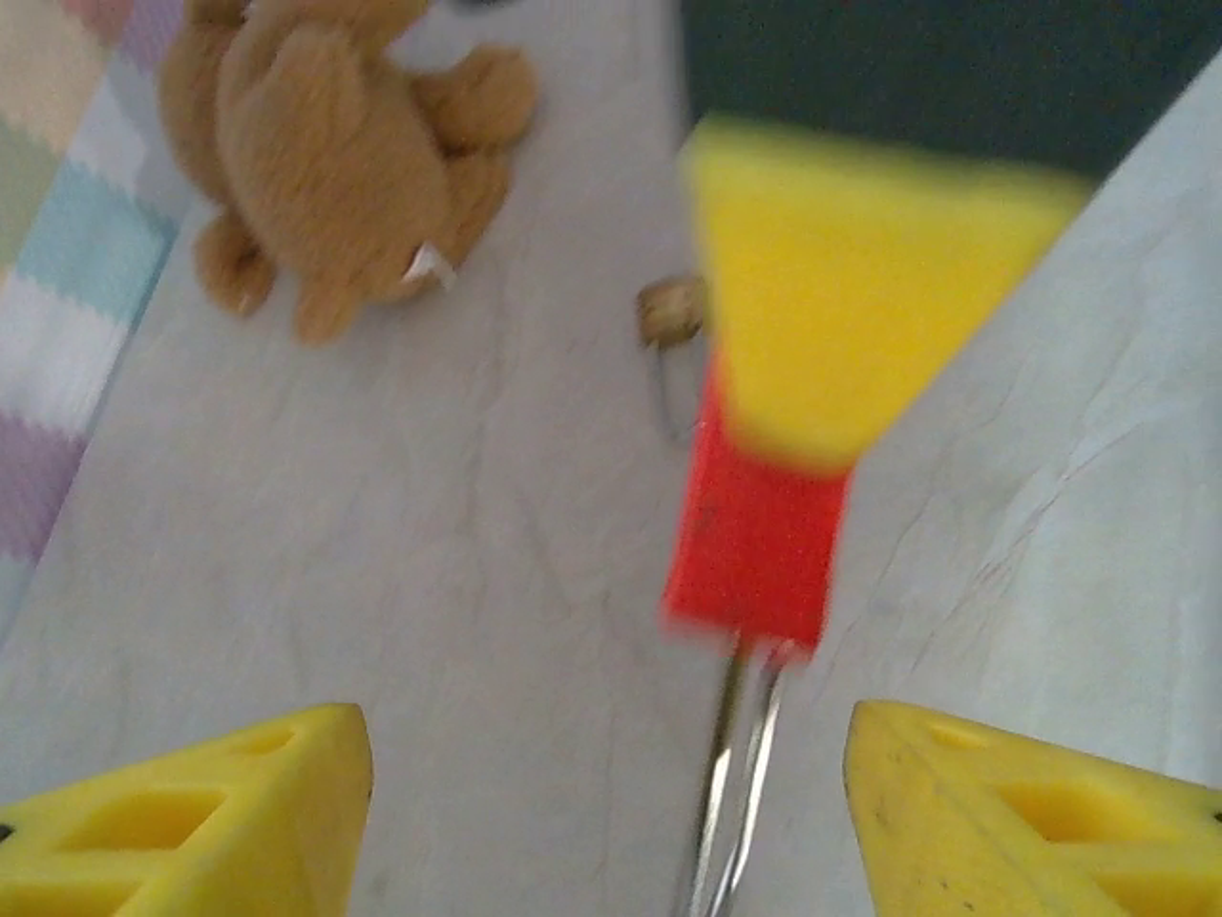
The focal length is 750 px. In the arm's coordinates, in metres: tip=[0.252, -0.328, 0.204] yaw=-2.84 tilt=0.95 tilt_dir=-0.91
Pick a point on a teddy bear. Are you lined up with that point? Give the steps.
Teddy bear: at (363, 170)
Spot straight below the gripper: (854, 767)
Error right in the image ≈ -0.167 m
Error up in the image ≈ 0.252 m
Image right, in the arm's axes = (cos(yaw), sin(yaw)) = (cos(-2.84), sin(-2.84)) = (-0.955, -0.297)
Image up, in the arm's axes = (-sin(yaw), cos(yaw)) = (0.297, -0.955)
Move = error right × image right + error up × image up = -0.167 × (-0.955, -0.297) + 0.252 × (0.297, -0.955) = (0.234, -0.191) m
Goal = tip + move = (0.252, -0.328) + (0.234, -0.191) = (0.486, -0.519) m
Length of the move = √(0.234² + (-0.191)²) = 0.302 m
Lined up (within 0.02 m)? 0.302 ≥ 0.02, so no
